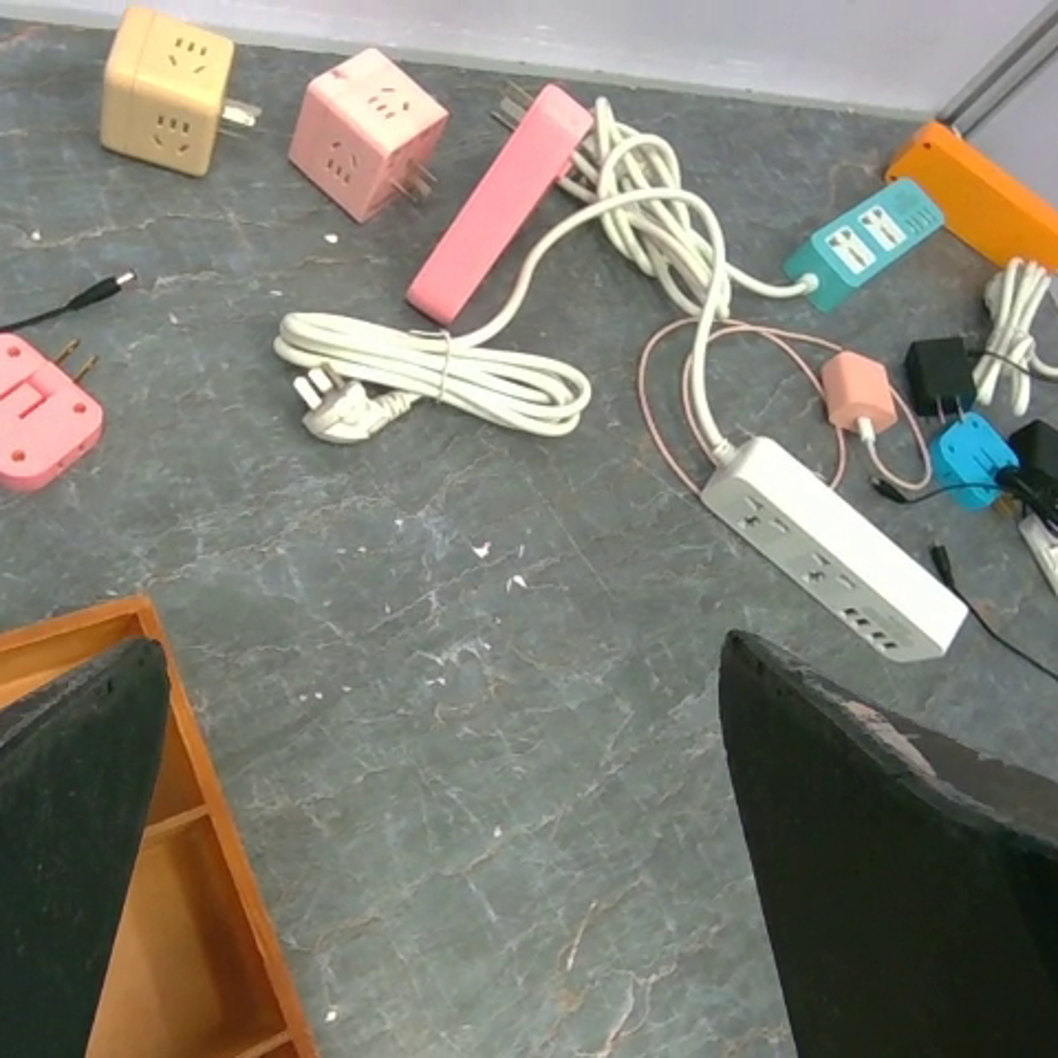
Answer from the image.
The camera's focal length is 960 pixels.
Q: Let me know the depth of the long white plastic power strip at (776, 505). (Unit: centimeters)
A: Around 51.9 centimeters
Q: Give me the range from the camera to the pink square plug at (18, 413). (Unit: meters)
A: Around 0.421 meters
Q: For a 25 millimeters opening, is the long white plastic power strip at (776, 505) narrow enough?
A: No
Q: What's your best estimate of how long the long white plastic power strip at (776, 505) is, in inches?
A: Around 6.3 inches
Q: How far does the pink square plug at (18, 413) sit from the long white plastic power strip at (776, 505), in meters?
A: Around 0.384 meters
